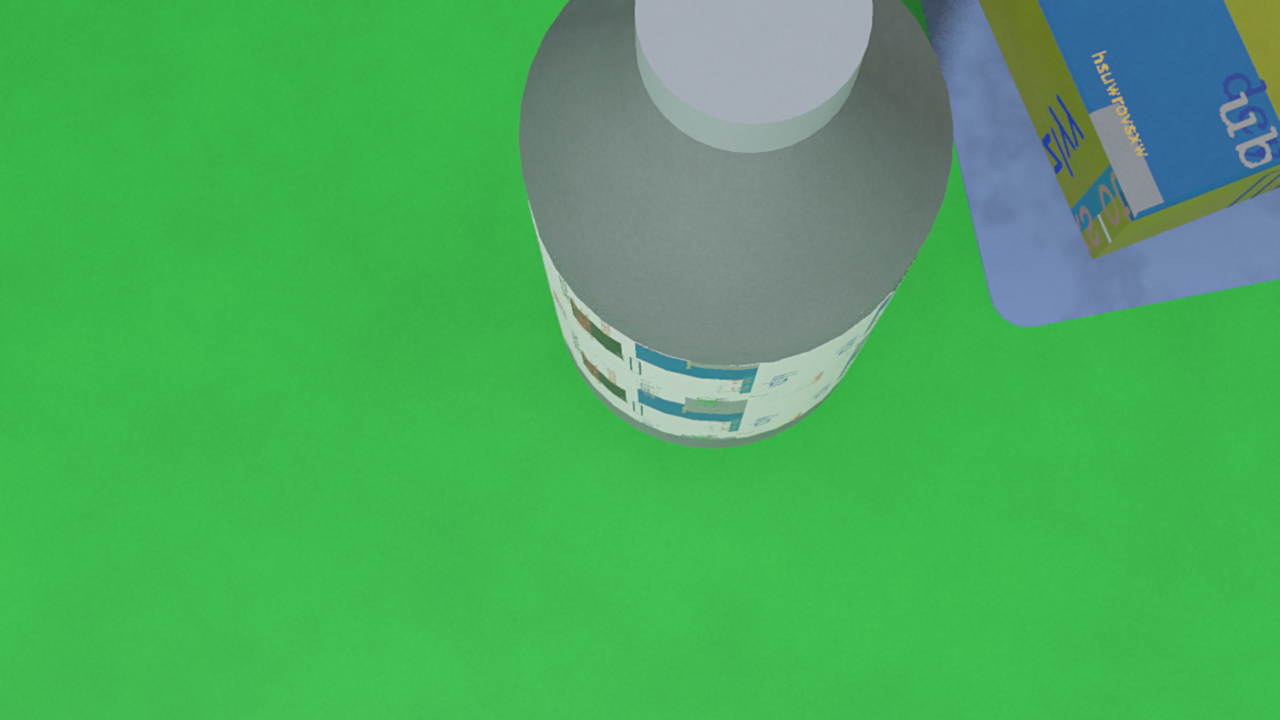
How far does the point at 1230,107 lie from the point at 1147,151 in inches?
0.75

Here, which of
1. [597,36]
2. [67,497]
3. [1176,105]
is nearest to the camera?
[597,36]

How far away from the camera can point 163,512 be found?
0.41 m

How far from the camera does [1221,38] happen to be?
385 mm

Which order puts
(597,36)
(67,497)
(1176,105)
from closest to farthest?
1. (597,36)
2. (1176,105)
3. (67,497)

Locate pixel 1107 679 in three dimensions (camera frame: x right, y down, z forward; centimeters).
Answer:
(9.8, 6.7, 40.3)

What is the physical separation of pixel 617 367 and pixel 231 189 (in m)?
0.12

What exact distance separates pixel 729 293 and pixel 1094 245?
0.15 metres

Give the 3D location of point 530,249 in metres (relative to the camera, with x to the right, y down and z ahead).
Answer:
(-0.024, -0.024, 0.420)

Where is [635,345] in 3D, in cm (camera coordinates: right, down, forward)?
(-0.1, -0.2, 31.1)

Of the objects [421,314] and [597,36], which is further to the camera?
[421,314]

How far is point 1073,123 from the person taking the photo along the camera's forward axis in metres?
0.40

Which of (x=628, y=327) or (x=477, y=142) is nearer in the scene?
(x=628, y=327)

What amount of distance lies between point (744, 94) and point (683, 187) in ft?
0.09

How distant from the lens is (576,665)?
1.327 ft

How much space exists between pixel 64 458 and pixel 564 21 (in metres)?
0.18

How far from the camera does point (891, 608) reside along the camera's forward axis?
40.6 cm

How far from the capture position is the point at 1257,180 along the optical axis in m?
0.40

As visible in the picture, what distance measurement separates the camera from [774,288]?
0.28 meters

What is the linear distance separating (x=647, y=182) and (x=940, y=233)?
6.40 inches

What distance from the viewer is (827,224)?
0.28m

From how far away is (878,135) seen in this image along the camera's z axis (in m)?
0.27
